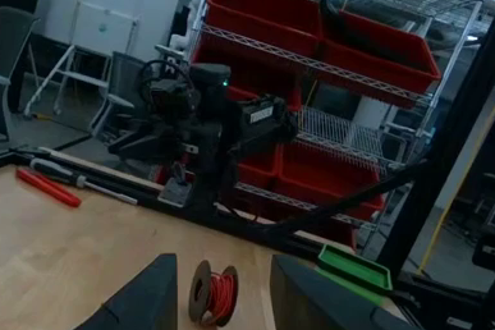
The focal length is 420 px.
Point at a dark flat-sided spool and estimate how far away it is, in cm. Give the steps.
Location: (201, 282)
Endpoints: (194, 321), (205, 261)
Size in pixels = sqrt((205 - 194)**2 + (321 - 261)**2) = 61 px
Real size ~ 6.5 cm
Distance = focal length * real size / size in pixels = 420 * 6.5 / 61 = 44.8 cm
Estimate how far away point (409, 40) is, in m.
1.99
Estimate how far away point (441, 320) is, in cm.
76.1
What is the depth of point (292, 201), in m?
2.09
